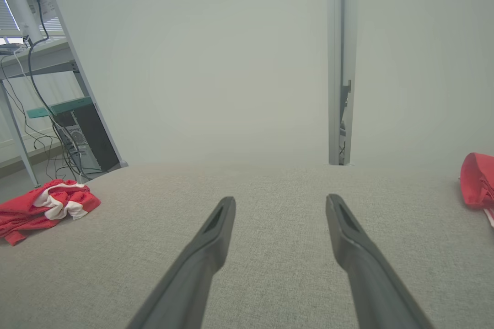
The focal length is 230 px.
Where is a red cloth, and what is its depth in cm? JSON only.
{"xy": [33, 211], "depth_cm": 34.1}
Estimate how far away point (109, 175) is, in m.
0.57
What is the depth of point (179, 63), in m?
0.74
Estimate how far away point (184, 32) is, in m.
0.69
